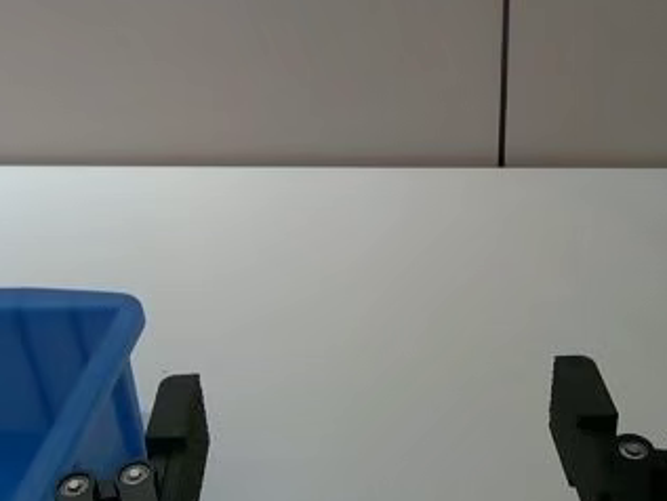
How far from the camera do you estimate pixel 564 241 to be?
48.4 centimetres

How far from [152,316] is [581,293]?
23.0 cm

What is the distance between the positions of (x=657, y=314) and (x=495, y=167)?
0.588 feet

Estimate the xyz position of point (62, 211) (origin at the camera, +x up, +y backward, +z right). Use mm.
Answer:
(26, -550, -178)

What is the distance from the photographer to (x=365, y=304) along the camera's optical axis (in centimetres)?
45.0

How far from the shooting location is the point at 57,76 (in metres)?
0.585

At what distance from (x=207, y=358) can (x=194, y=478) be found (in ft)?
0.855

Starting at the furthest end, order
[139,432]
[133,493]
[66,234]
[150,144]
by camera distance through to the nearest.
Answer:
[150,144], [66,234], [139,432], [133,493]

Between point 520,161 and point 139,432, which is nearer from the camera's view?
point 139,432

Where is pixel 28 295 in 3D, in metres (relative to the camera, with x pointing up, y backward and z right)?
(-0.018, -0.348, -0.126)

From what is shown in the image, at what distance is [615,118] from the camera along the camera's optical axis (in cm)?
54.0

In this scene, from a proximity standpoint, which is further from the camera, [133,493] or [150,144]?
[150,144]

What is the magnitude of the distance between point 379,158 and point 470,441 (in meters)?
0.264

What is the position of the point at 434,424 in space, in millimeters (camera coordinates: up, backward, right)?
(-76, -374, 45)

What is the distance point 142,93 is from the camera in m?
0.582

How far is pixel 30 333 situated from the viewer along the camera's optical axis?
0.349 metres

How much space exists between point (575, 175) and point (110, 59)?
32.8 centimetres

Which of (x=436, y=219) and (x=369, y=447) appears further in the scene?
(x=436, y=219)

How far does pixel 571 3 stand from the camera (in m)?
0.501

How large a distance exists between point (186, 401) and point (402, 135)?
1.383ft

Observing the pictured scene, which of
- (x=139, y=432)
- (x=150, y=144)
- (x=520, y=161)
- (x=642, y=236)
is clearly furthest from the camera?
(x=150, y=144)

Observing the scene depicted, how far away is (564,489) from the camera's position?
13.33 inches

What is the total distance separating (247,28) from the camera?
54.3cm
